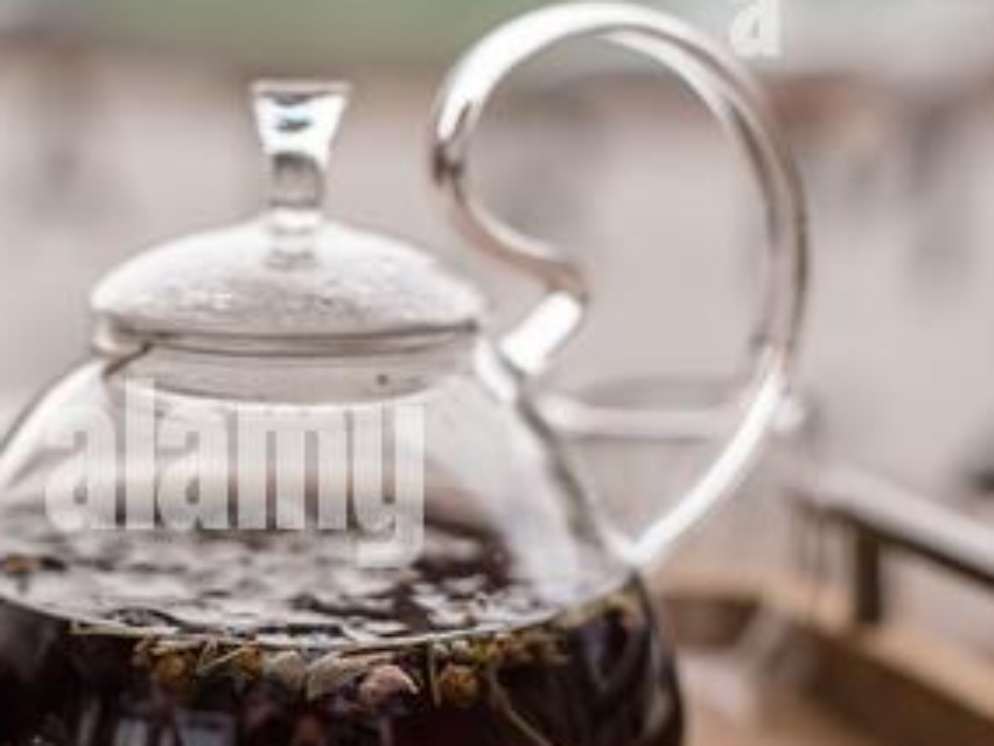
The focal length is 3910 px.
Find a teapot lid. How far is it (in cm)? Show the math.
Pixel: (285, 260)
Opposite edges: (92, 292), (467, 281)
Apparent size = √((467 − 92)² + (292 − 281)²) = 375 px
Physical size ≈ 7.1 cm
Depth = focal length × physical size / apparent size = 3910 × 7.1 / 375 = 74.0 cm
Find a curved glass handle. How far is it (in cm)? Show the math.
Pixel: (565, 274)
Opposite edges: (544, 8), (733, 485)
Apparent size = √((733 − 544)² + (485 − 8)²) = 513 px
Physical size ≈ 9.9 cm
Depth = focal length × physical size / apparent size = 3910 × 9.9 / 513 = 75.5 cm
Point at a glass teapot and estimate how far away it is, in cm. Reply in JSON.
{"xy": [330, 537], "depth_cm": 76.0}
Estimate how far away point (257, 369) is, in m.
0.733
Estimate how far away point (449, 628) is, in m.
0.711
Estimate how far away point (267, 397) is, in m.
0.738
